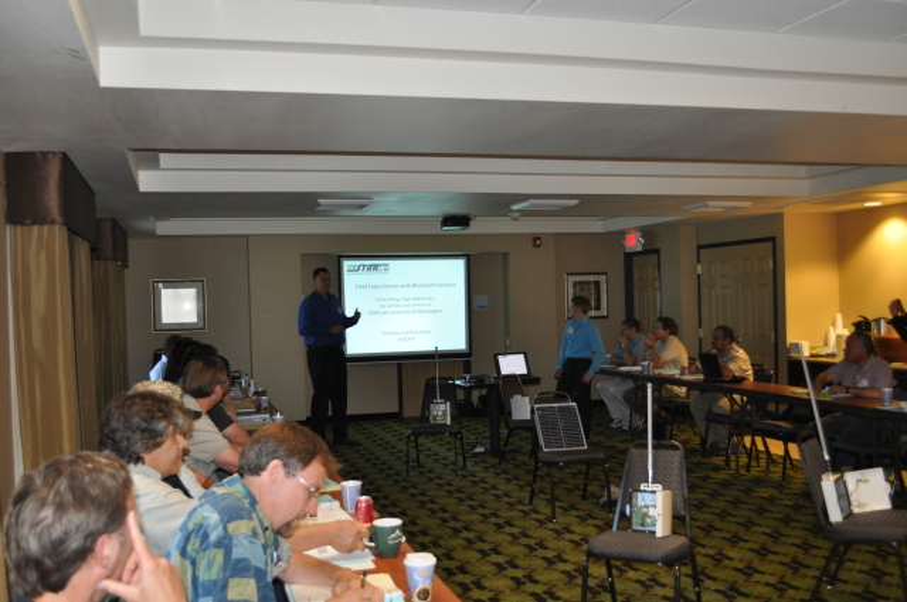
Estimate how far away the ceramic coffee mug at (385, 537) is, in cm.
268.9
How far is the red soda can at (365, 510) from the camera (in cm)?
308.8
